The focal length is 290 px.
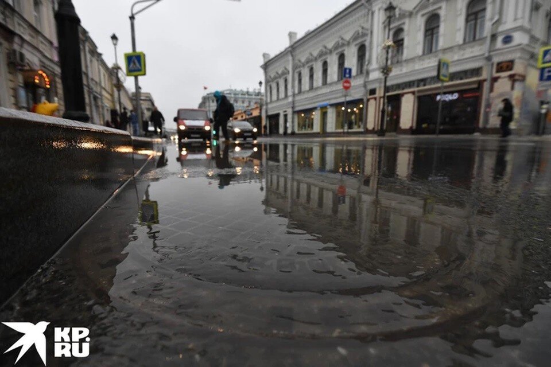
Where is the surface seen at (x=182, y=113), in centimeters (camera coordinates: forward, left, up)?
(1419, 460, 344)

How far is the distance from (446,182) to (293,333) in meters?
3.05

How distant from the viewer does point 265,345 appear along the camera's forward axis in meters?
0.81

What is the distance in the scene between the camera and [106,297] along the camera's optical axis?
1.06 meters

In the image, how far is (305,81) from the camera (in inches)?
1268

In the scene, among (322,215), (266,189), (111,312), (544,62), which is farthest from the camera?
(544,62)

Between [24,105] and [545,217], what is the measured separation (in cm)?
1597

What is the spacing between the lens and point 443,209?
2.18 meters

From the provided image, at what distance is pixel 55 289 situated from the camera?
3.66ft

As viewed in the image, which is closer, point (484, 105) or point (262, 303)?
point (262, 303)

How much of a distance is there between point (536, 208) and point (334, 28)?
2900 centimetres

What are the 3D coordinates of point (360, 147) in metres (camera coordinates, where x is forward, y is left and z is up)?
(9.04, -2.68, 1.13)

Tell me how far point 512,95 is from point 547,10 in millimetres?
6683

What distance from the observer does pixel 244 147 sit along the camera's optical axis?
10977 mm

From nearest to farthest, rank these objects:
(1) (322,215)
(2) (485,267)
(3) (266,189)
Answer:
(2) (485,267) → (1) (322,215) → (3) (266,189)

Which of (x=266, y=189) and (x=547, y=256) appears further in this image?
(x=266, y=189)

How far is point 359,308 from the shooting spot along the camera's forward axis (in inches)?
38.4

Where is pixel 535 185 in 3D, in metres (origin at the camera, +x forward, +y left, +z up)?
(3.10, -2.80, -0.02)

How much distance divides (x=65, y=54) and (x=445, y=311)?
3.81 m

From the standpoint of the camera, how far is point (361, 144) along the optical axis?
1085 centimetres

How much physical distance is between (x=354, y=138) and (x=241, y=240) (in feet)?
53.3

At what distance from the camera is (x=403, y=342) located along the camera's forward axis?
0.82 m

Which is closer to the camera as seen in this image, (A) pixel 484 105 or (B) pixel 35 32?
(B) pixel 35 32
